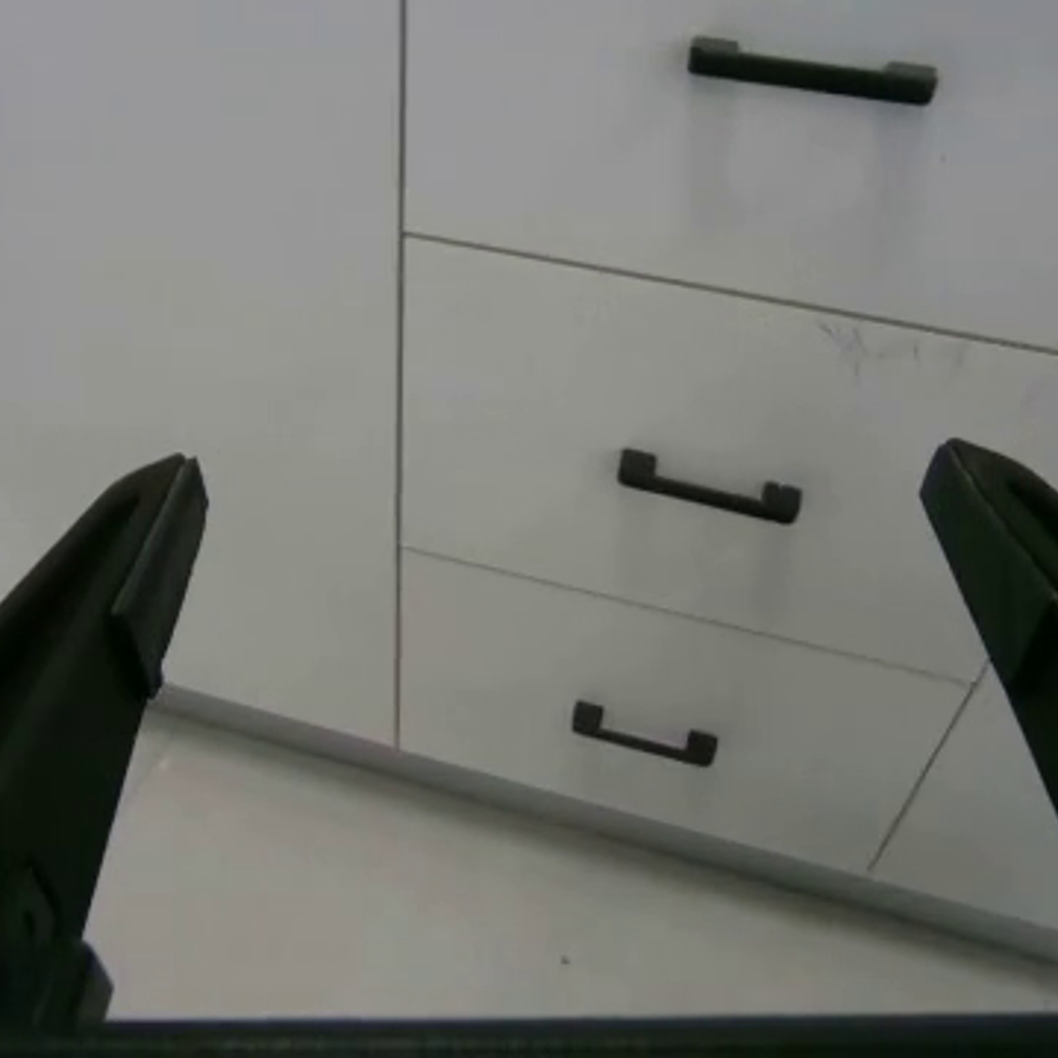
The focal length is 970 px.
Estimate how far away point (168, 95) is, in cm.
50.1
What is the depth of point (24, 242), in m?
0.581
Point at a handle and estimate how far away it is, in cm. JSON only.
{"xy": [903, 83], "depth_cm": 38.7}
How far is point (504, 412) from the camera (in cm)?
55.2
